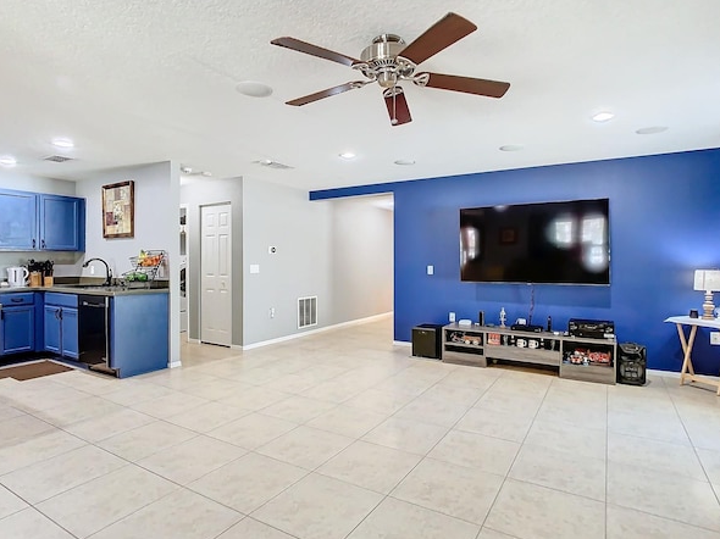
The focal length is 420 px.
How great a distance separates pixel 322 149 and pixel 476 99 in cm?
189

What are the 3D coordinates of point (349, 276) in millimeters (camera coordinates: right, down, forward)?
(-200, 132, 8130)

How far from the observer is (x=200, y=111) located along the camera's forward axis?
11.0 ft

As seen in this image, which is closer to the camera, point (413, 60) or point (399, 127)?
point (413, 60)

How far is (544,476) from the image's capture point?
2.48 m

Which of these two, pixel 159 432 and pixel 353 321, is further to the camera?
pixel 353 321

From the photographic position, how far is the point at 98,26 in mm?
2147

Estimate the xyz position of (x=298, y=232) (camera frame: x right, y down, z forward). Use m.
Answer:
(-1.02, -0.62, 6.93)

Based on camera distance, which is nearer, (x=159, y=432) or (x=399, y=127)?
(x=159, y=432)

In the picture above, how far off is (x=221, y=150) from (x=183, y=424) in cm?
282

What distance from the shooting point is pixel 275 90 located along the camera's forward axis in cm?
292

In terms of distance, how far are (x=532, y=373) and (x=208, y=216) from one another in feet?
16.8

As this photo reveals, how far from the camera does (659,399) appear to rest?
3853mm

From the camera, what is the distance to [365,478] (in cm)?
247

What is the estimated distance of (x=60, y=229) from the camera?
598cm

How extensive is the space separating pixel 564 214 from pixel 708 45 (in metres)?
2.64

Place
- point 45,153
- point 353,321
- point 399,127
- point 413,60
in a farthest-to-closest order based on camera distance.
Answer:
point 353,321
point 45,153
point 399,127
point 413,60

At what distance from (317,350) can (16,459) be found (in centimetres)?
360

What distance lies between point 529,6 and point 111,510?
3.26 m

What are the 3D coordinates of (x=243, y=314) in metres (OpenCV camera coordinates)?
(-1.67, 0.64, 5.99)

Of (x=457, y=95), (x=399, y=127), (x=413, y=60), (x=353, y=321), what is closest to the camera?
(x=413, y=60)

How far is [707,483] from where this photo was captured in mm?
2373

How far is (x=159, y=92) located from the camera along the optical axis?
295cm
